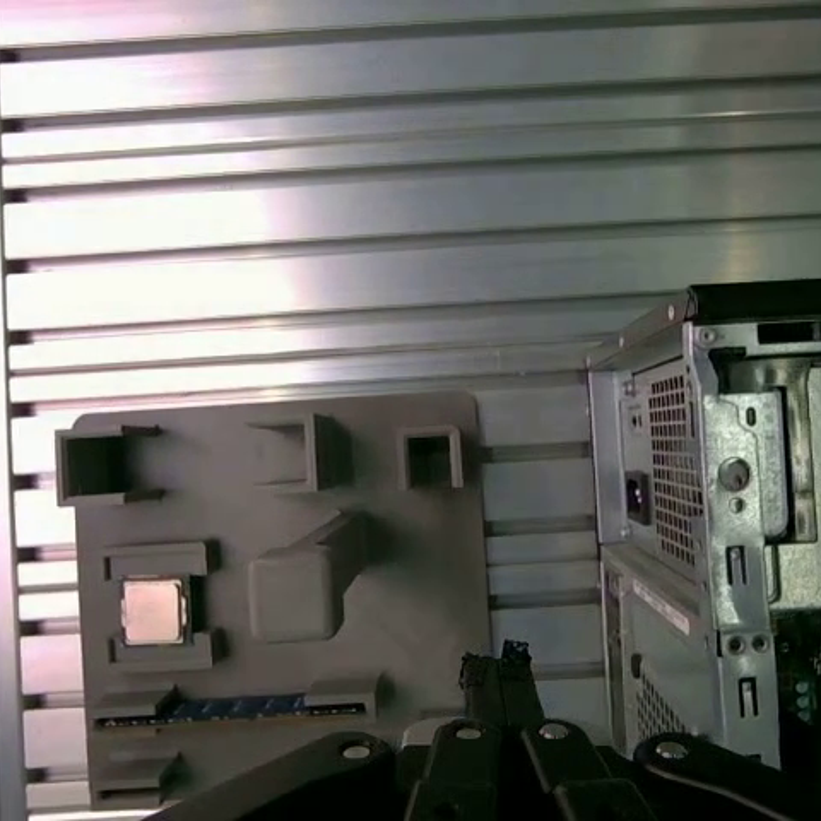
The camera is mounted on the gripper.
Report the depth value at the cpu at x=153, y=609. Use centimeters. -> Maybe 34.8 cm.
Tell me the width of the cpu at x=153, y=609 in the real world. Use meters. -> 0.033 m or so.
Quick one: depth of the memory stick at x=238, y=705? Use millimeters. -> 348 mm, roughly.
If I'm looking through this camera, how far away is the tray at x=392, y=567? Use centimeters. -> 36.3 cm or so.
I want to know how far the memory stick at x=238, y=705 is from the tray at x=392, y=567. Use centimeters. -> It's about 10.6 cm.
